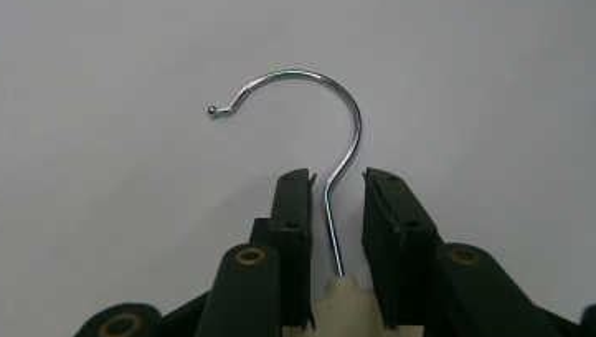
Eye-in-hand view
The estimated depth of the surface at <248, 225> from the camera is 11.0 cm.
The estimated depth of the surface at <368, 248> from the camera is 9.4 cm.
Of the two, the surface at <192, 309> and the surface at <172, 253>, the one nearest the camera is the surface at <192, 309>.
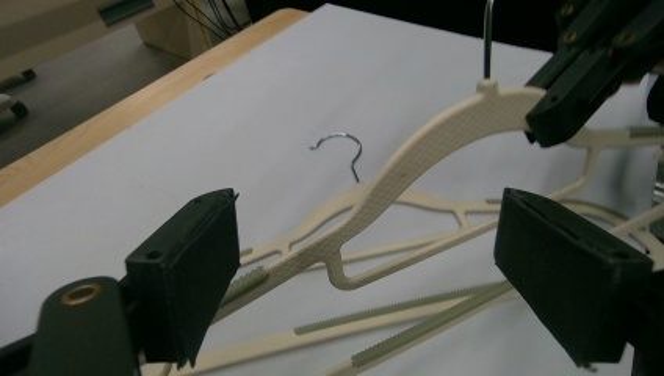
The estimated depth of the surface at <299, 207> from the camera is 30.5 cm.
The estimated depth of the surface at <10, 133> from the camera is 141.3 cm.
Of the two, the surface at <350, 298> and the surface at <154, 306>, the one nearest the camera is the surface at <154, 306>.
